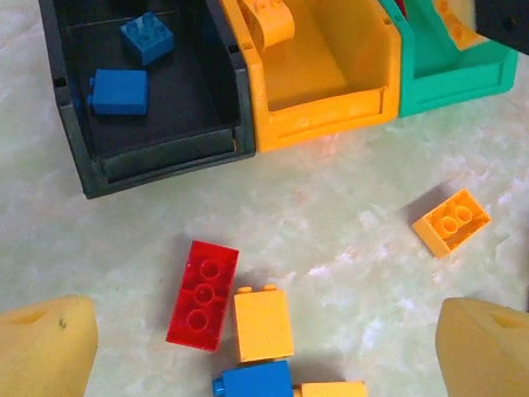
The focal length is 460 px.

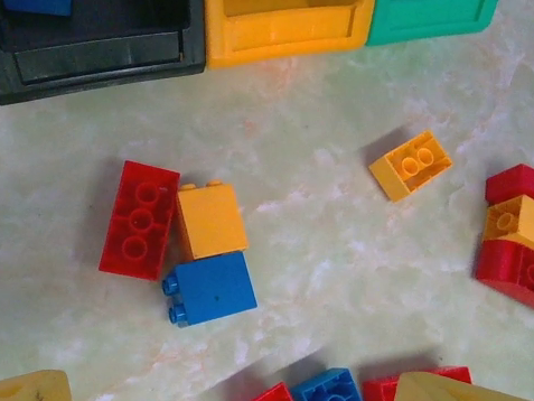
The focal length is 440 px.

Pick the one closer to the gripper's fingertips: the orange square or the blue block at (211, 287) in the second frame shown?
The blue block.
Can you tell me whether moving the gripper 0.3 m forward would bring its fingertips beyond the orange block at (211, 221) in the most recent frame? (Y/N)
Y.
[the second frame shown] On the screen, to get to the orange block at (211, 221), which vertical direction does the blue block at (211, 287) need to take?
Up.
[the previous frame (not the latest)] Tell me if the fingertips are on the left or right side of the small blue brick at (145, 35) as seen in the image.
Right.
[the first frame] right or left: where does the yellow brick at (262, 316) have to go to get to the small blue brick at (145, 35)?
Left.
